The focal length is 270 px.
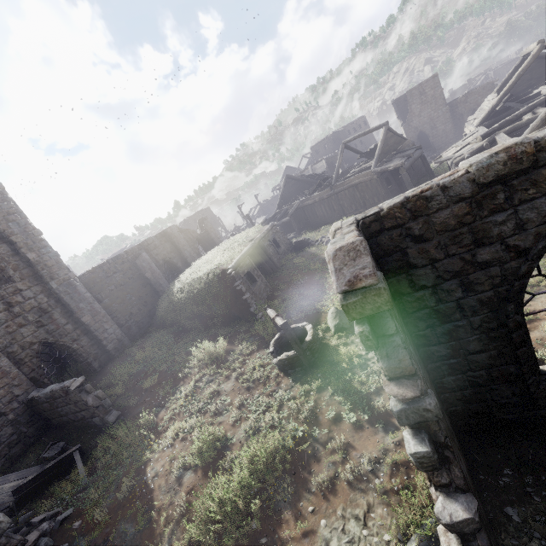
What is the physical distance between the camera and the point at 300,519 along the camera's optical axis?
573 centimetres

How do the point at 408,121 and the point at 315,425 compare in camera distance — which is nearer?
the point at 315,425

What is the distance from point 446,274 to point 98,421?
1231cm

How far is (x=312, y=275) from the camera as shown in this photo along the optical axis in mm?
16609

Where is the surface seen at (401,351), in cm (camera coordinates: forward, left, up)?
(353, -166, -102)

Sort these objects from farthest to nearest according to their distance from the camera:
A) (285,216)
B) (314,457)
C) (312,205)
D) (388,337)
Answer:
(285,216) → (312,205) → (314,457) → (388,337)

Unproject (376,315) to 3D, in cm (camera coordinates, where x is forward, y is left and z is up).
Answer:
(354, -134, -55)

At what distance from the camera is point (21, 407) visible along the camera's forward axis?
1120 centimetres

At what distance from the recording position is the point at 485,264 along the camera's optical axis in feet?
14.4

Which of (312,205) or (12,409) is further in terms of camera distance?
(312,205)

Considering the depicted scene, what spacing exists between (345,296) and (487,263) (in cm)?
271

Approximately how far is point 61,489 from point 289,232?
98.1ft

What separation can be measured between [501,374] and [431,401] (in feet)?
9.32

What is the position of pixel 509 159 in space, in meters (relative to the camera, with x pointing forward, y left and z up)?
(3.73, -3.24, 1.56)

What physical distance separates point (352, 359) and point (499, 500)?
4.87 metres

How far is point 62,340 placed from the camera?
13562 mm

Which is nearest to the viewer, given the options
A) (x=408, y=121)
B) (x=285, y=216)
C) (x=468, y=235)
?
(x=468, y=235)

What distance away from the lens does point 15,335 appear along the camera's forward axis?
12094 millimetres

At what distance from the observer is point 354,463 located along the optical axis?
635 cm

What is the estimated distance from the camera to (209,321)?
14.5m

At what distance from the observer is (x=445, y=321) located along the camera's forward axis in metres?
4.96

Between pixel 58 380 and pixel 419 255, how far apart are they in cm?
1837

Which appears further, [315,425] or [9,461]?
[9,461]
